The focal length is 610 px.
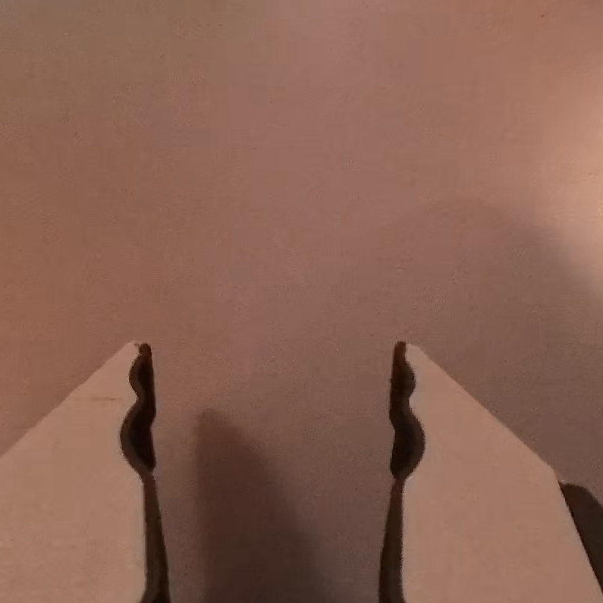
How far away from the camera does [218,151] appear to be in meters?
0.227

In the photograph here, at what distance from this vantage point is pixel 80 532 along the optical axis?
0.076 meters

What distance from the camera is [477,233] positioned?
0.225m

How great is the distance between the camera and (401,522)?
8.2cm

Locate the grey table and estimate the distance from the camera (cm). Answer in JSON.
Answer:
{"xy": [256, 117], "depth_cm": 24.0}

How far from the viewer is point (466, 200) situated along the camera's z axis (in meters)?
0.233

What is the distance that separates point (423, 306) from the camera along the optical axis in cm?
20.4

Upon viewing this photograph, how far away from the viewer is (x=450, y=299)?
208 millimetres

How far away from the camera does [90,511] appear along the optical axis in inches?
3.16
